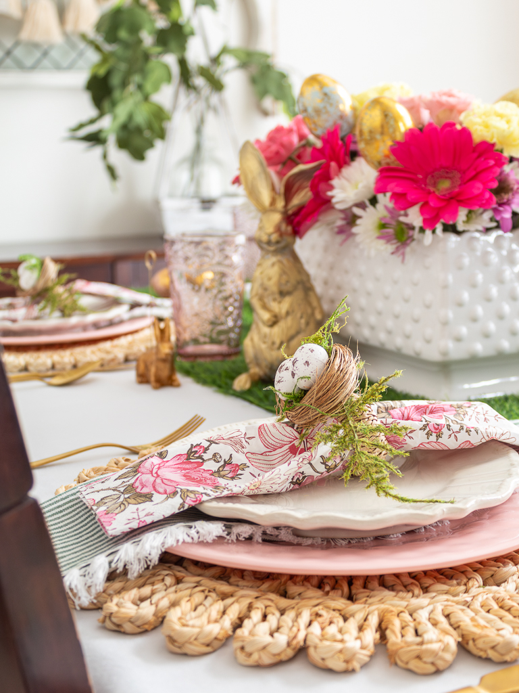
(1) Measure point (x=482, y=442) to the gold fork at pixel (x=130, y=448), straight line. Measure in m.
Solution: Approx. 0.259 m
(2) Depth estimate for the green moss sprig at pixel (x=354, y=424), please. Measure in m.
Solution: Approx. 0.612 m
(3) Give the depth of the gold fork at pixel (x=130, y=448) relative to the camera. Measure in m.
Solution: Approx. 0.755 m
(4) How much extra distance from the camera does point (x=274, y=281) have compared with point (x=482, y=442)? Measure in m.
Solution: Approx. 0.255 m
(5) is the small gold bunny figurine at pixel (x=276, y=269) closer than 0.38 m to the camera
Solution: No
